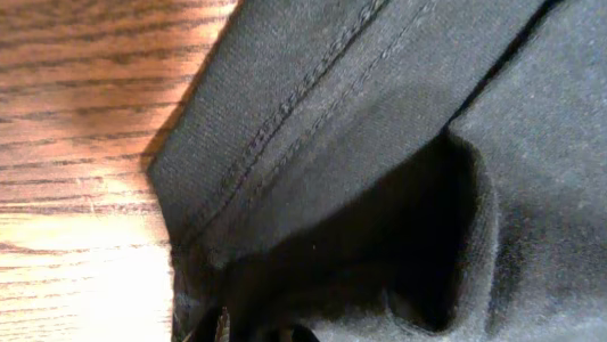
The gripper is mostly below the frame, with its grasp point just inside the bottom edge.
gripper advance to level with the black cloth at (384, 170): 1.9 cm.
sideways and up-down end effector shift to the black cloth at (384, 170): 3.5 cm to the right, 3.5 cm up.
